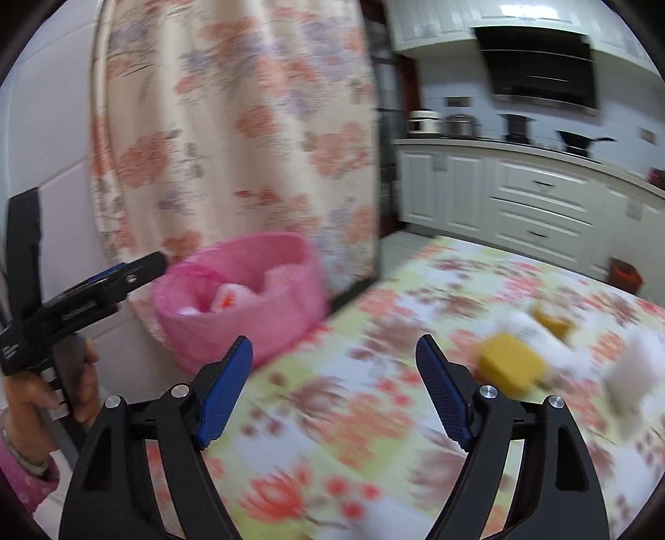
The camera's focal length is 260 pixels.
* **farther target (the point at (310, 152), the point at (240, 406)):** The point at (310, 152)
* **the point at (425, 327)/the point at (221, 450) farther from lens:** The point at (425, 327)
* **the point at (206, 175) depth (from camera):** 41.5 cm
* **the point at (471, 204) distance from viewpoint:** 152.3 cm
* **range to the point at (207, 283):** 39.5 cm
